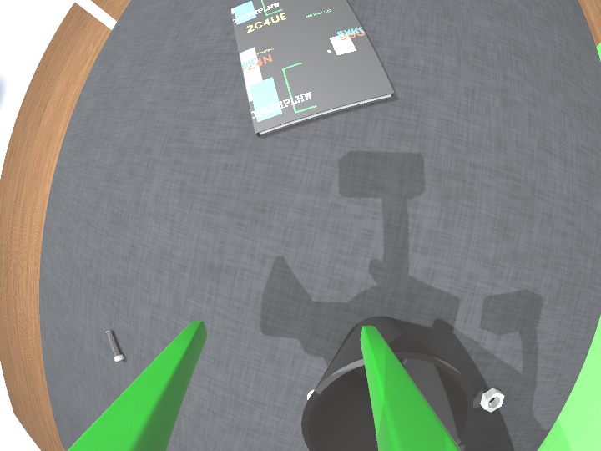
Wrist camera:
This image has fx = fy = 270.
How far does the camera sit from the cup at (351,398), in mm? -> 165
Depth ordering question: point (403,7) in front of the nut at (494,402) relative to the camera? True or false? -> False
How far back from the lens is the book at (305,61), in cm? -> 21.9
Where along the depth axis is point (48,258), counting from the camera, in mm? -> 303
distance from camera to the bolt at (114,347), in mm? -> 251
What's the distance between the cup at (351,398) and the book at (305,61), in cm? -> 27.9
